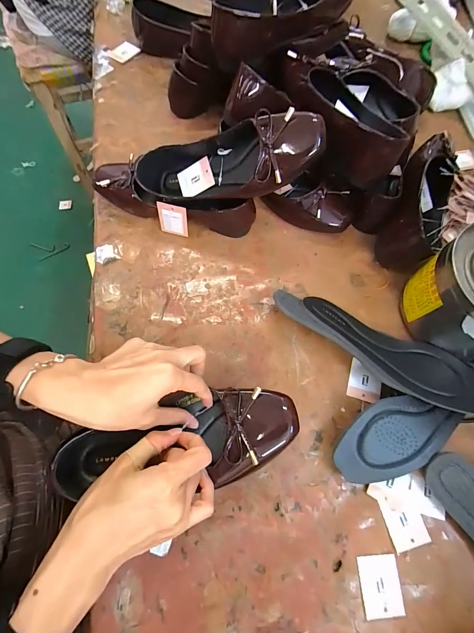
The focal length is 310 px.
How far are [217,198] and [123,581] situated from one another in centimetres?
42.2

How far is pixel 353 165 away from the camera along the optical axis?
15.69 inches

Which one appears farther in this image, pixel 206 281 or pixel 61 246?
pixel 61 246

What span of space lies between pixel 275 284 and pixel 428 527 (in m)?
0.326

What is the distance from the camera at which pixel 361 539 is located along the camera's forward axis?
32.4 cm

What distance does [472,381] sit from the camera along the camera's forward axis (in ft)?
1.145

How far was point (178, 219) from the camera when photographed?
41.9 centimetres

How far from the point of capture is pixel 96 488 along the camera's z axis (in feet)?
0.803

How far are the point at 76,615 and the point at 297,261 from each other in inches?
16.41

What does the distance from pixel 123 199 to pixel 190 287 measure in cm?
15.8

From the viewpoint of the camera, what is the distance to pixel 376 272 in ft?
1.431

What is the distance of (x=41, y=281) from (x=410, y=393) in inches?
51.78

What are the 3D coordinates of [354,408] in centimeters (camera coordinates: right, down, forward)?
(14.3, 11.1, 37.2)

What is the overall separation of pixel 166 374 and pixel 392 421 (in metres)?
0.253

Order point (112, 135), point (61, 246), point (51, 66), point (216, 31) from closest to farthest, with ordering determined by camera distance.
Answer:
point (216, 31), point (112, 135), point (51, 66), point (61, 246)

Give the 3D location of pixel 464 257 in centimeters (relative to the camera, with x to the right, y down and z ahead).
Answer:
(24.6, -6.4, 33.3)

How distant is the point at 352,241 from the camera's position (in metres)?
0.454

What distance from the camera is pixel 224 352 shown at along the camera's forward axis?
0.387m

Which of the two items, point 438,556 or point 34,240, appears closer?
point 438,556

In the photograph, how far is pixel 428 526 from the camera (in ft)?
1.083

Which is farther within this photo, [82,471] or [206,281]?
[206,281]

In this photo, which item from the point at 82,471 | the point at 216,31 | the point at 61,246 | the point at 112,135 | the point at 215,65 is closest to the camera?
the point at 82,471

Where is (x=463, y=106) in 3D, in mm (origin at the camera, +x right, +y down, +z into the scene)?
(394, -366, 535)
